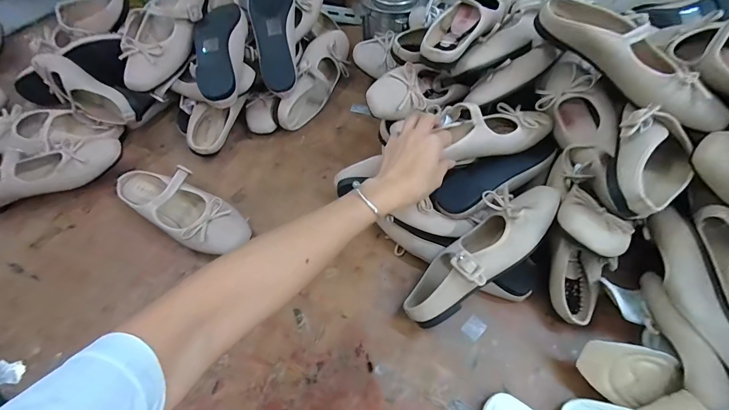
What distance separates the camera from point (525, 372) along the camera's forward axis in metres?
0.409

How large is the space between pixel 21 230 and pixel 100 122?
21.5 centimetres

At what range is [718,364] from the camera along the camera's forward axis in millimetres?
350

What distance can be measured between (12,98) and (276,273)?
75.8cm

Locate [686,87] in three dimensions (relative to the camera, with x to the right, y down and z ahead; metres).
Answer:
(0.347, -0.127, 0.355)

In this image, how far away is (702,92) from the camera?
0.349m

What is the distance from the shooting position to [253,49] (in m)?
0.582

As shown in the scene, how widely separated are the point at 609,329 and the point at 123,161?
2.523 feet

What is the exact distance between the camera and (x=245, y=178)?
0.569 metres

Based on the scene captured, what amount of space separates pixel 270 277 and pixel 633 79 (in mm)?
448

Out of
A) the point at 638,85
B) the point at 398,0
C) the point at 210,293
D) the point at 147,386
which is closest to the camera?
the point at 147,386

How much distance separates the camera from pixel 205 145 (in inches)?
21.73

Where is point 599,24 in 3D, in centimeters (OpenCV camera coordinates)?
(29.2, -22.5, 40.9)

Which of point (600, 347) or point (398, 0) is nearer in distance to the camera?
point (600, 347)

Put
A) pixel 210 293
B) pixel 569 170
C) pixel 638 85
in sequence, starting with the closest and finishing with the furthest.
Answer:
1. pixel 210 293
2. pixel 638 85
3. pixel 569 170

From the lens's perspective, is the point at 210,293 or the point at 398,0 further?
the point at 398,0

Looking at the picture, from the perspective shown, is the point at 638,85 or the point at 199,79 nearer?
the point at 638,85

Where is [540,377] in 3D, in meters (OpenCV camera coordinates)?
(0.217, 0.212, 0.406)

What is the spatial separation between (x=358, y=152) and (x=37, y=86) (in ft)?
2.108

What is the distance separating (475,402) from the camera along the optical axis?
39.3 cm

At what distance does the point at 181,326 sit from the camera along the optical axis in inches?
9.10

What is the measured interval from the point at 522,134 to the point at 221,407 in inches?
20.43

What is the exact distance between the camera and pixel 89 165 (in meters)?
0.525
